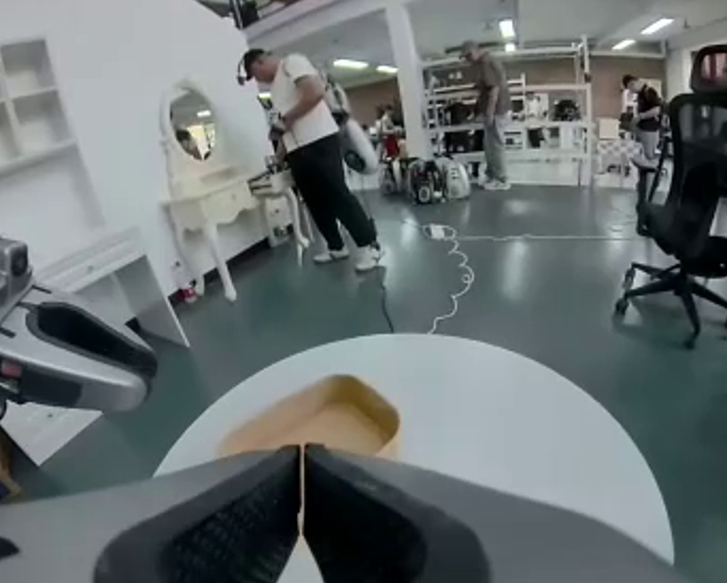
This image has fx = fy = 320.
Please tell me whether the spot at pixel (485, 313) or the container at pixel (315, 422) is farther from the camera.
The spot at pixel (485, 313).

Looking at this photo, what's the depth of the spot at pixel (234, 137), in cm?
It's roughly 251.5 cm from the lens.

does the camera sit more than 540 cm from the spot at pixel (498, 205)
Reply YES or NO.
NO

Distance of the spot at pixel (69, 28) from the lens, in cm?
The camera is 110.5 cm from the spot at pixel (69, 28).

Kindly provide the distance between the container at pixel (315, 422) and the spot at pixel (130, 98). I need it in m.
I'd say 2.438 m.

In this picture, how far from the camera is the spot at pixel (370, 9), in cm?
About 323.6 cm from the camera.

